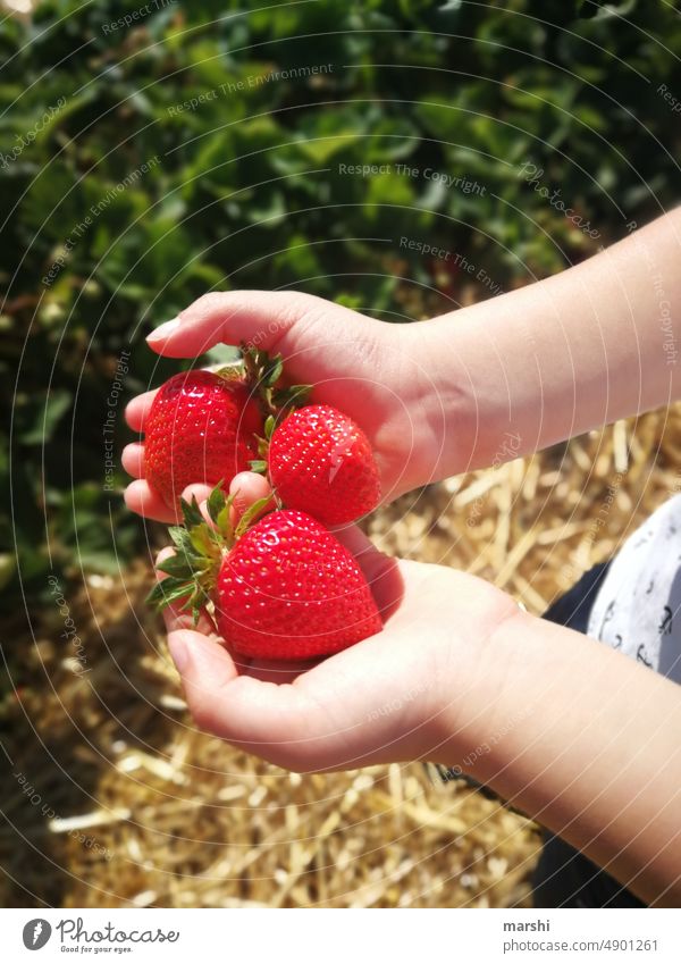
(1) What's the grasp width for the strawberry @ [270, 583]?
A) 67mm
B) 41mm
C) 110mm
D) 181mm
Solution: B)
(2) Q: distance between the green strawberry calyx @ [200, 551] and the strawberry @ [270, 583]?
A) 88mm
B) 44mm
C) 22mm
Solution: C)
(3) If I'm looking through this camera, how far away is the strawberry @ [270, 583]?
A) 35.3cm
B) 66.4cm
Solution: A)
